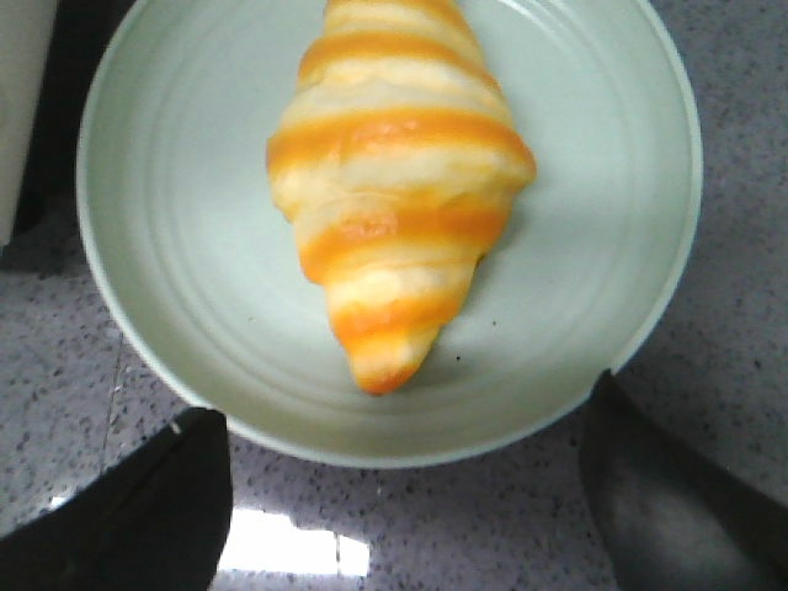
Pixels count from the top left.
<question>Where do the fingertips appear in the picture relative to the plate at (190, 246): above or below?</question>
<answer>The fingertips appear below the plate at (190, 246) in the picture.</answer>
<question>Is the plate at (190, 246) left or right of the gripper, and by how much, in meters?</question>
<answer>That's 0.073 m to the left.</answer>
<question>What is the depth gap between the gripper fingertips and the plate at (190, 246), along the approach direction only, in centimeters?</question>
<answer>Looks like 10.2 cm.</answer>
